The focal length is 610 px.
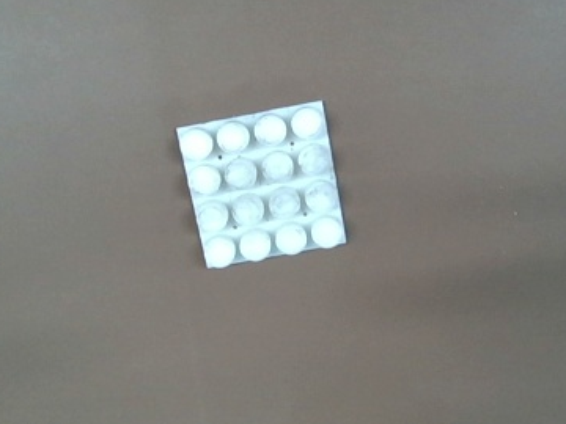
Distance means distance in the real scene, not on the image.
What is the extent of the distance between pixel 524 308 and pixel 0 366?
493mm

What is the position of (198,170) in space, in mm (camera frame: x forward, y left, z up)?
(514, 71, 35)

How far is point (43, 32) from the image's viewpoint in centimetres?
51.0

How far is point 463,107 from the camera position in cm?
52.4

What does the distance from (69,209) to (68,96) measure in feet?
0.32

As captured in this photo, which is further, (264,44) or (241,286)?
(241,286)

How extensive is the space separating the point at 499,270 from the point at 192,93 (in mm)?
317

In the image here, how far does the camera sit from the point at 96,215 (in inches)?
21.32

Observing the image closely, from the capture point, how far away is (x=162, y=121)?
1.727ft

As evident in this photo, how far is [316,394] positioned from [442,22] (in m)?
0.35

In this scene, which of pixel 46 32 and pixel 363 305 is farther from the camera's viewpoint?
pixel 363 305

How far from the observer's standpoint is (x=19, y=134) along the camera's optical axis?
1.727 ft

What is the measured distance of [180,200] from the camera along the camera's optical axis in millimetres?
540

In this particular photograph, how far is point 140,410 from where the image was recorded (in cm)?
57.9

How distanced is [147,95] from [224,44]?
0.08 metres

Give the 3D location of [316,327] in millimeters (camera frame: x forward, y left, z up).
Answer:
(564, -31, -107)

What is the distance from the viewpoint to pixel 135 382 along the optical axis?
57.3cm

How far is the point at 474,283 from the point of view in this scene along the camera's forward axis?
55.5 centimetres

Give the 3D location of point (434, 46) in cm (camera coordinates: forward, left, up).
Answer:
(51.3, -12.8, 14.0)

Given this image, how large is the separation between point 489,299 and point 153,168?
0.33 m

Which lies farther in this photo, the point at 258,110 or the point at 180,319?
the point at 180,319
